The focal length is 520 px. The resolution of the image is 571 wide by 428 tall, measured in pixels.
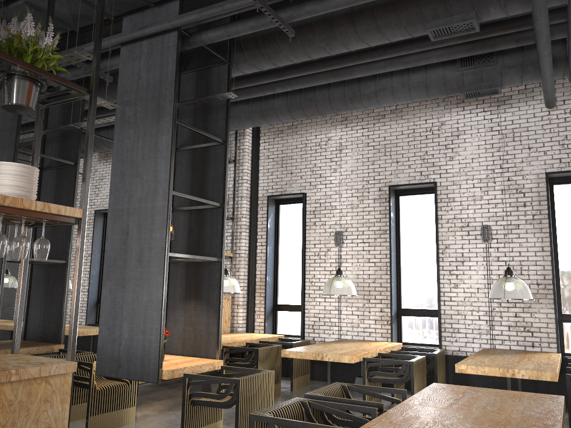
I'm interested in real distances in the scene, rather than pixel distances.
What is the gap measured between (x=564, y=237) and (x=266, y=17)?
563 cm

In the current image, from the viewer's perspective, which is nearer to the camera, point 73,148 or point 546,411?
point 546,411

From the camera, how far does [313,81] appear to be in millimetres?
7407

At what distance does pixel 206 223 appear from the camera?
6.12 metres

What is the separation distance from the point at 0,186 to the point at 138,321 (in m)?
2.28

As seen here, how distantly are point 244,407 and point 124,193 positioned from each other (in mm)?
2485

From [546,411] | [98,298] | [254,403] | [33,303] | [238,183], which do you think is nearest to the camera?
[546,411]

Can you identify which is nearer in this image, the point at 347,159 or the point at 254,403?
the point at 254,403

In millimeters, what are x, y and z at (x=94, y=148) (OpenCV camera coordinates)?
(-3905, -1332, 10491)

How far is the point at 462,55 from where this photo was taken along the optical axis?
255 inches

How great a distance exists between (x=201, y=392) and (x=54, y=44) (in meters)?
3.28

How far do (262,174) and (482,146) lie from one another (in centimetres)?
411

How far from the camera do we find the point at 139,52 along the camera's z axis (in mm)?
5647

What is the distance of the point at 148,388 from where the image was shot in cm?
803

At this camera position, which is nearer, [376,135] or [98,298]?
[376,135]

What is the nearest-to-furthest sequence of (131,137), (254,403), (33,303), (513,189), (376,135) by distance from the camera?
(254,403) < (131,137) < (33,303) < (513,189) < (376,135)

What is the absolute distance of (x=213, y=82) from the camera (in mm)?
6375

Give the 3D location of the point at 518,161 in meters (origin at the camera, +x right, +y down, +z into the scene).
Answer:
(3.60, -0.81, 7.98)

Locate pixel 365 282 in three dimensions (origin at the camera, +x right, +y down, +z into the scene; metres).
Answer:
(1.37, 1.18, 8.90)

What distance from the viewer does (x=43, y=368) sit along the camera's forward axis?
10.1 ft

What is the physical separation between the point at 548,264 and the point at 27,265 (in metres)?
6.91

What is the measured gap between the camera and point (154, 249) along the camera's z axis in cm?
513

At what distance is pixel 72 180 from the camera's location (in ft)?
24.2
